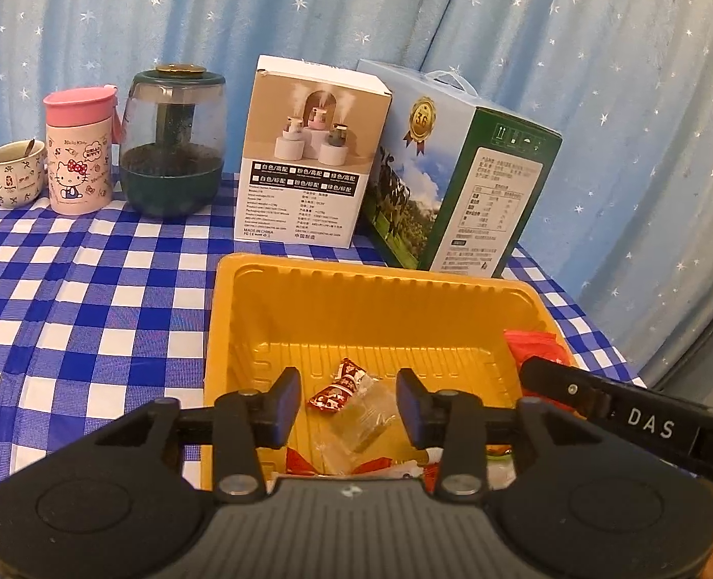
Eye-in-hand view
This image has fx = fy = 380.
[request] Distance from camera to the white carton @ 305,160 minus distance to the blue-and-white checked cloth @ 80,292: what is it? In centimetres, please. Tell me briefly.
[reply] The white carton @ 305,160 is 9.0 cm farther back.
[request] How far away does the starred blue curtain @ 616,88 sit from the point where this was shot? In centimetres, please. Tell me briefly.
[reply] About 55.0 cm from the camera.
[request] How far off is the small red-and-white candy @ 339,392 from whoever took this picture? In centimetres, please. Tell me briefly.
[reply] Roughly 25.8 cm from the viewpoint.
